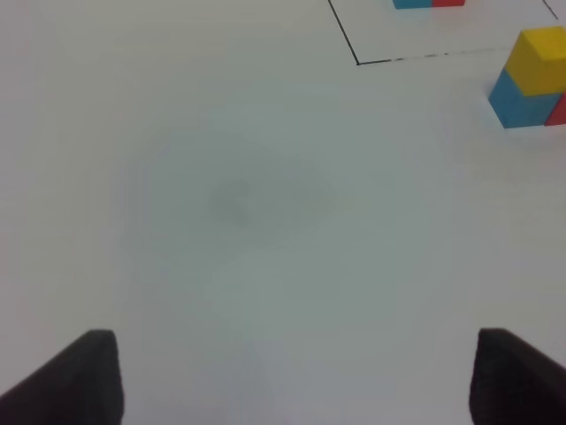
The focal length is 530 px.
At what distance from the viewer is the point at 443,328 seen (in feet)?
1.216

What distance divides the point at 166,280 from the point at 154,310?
24 millimetres

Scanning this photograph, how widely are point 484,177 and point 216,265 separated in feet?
0.794

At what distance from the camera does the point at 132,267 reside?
1.254 ft

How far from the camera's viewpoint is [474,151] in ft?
1.573

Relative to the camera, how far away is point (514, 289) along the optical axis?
1.302ft

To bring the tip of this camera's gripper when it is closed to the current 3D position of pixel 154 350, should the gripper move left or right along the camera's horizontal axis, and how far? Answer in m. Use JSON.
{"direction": "left", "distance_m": 0.030}

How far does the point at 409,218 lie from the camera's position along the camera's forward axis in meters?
0.428

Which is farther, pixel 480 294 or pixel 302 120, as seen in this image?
pixel 302 120

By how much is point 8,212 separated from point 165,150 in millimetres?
127

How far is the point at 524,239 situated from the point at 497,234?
0.021 m

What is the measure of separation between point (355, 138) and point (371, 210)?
8.0 cm

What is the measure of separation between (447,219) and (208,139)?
21.0 cm

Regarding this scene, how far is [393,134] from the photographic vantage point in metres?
0.484

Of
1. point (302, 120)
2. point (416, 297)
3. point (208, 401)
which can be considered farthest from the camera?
point (302, 120)

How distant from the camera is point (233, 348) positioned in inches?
13.84

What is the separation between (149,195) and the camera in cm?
42.1

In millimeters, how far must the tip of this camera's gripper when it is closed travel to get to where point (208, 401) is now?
228

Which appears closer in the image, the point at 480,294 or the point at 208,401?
the point at 208,401

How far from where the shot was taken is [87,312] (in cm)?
35.9

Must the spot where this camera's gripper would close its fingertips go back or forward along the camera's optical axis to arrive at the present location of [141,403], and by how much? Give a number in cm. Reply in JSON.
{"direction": "back", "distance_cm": 2.3}

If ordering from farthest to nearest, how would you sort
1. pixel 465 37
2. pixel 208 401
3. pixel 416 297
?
pixel 465 37 > pixel 416 297 > pixel 208 401

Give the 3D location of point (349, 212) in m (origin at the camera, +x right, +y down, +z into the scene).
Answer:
(0.049, -0.003, 0.427)

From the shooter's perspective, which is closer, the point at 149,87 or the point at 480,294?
the point at 480,294

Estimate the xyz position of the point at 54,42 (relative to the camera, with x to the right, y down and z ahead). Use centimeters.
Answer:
(-22.3, -16.6, 51.7)

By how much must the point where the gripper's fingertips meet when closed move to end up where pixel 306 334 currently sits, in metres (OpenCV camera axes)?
(0.009, 0.049, 0.237)

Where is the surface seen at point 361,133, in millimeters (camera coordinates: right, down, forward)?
(66, -74, 481)
